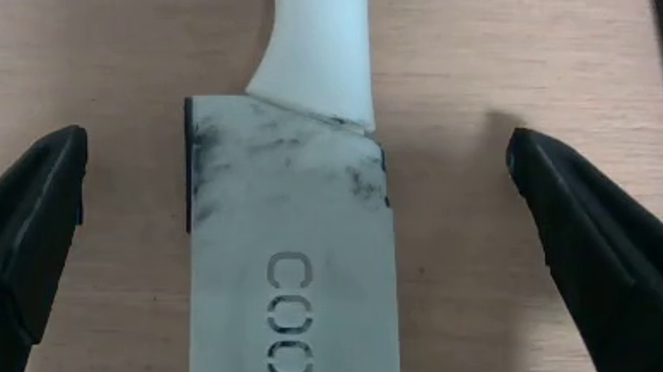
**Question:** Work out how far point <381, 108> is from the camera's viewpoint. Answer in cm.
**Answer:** It's roughly 15.8 centimetres from the lens.

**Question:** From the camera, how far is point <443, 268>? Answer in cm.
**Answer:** Depth: 14.9 centimetres.

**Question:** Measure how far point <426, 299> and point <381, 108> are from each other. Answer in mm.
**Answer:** Approximately 52 millimetres.

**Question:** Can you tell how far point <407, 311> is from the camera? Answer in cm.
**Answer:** I'd estimate 14.5 centimetres.

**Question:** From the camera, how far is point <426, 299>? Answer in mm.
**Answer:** 147 millimetres, roughly.

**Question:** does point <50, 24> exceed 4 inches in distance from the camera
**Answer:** yes

